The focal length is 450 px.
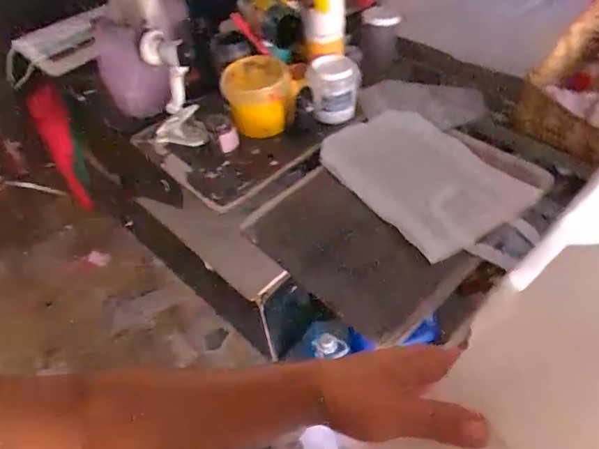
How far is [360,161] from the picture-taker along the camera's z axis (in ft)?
3.58

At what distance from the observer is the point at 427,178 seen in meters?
1.06

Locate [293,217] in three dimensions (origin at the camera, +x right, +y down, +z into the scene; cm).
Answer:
(-1.2, -1.4, 94.4)

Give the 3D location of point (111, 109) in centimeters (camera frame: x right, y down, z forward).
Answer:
(-52.4, -31.9, 125.0)

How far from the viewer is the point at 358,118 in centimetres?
114.7

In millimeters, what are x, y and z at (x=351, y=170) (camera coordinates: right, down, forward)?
(126, -132, 1093)

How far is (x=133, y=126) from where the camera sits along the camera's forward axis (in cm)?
124.4

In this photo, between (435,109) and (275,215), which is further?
(435,109)

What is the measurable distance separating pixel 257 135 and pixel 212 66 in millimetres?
224

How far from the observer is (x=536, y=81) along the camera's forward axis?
1038mm

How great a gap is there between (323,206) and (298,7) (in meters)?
0.54

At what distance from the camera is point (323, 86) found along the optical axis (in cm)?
106.6

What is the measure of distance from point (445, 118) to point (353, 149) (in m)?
0.29

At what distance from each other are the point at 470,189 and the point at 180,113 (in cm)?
71.7

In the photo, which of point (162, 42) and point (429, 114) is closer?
point (162, 42)

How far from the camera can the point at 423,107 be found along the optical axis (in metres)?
1.16

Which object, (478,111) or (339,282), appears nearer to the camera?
(339,282)

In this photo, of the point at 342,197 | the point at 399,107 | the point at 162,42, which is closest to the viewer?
the point at 342,197

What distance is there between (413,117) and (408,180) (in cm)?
16.1

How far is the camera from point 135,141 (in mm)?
1157

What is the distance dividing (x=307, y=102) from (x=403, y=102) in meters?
0.25

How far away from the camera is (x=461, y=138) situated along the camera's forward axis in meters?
1.12

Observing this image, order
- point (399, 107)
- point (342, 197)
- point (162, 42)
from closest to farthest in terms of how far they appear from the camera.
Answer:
point (342, 197) < point (162, 42) < point (399, 107)
